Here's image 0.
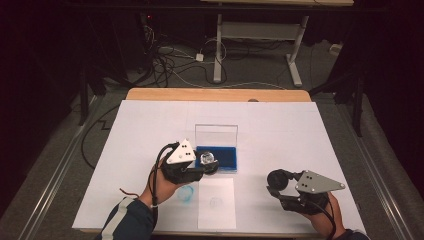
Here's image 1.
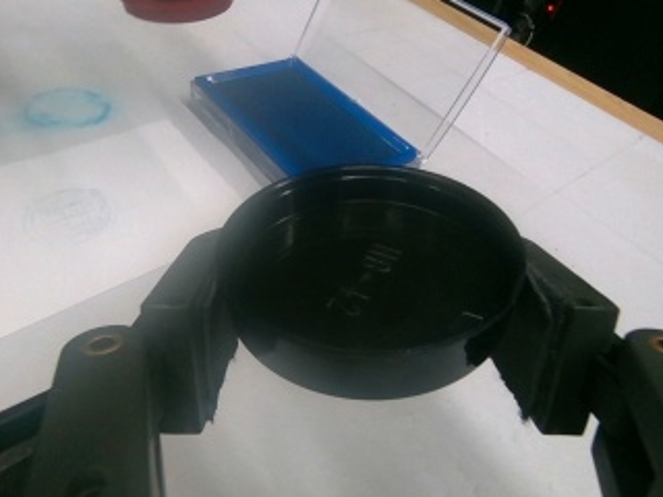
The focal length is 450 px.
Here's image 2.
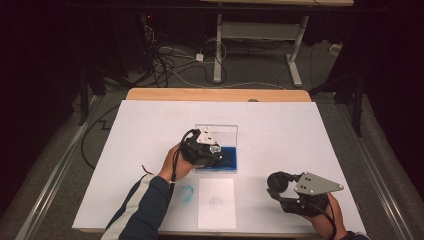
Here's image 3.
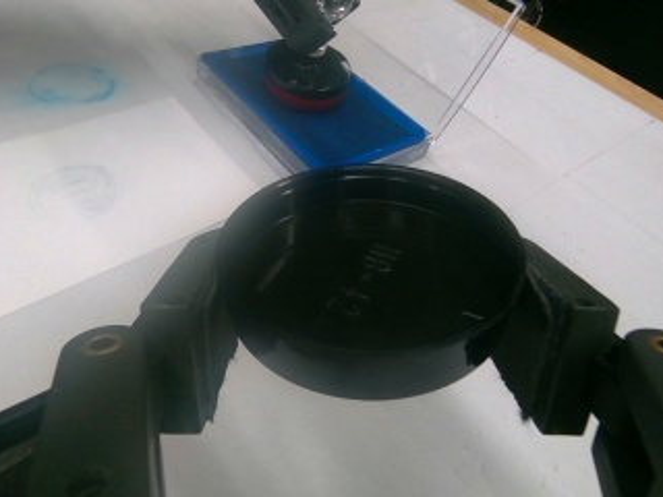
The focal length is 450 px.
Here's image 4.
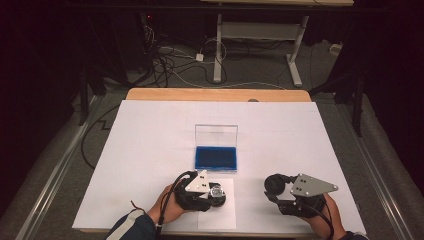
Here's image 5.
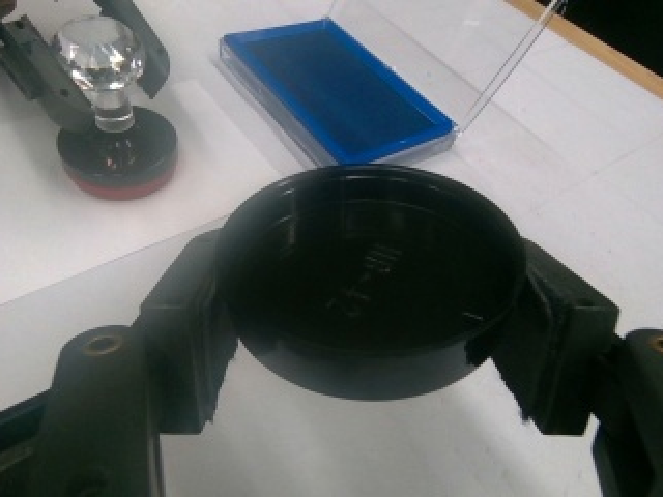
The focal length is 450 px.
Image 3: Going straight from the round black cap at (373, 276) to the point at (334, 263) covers 1.1 centimeters.
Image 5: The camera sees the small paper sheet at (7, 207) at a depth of 19.2 centimeters.
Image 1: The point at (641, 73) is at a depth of 146.7 centimeters.
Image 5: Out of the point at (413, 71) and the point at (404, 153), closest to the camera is the point at (404, 153).
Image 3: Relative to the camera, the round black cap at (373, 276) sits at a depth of 11.0 centimeters.
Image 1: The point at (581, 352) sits 7.3 centimeters from the camera.
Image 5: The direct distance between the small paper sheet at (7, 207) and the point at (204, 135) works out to 9.9 centimeters.
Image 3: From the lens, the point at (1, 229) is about 19.6 centimeters away.
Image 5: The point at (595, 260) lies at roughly 24.3 centimeters from the camera.
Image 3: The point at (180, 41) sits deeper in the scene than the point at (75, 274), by 13.6 centimeters.
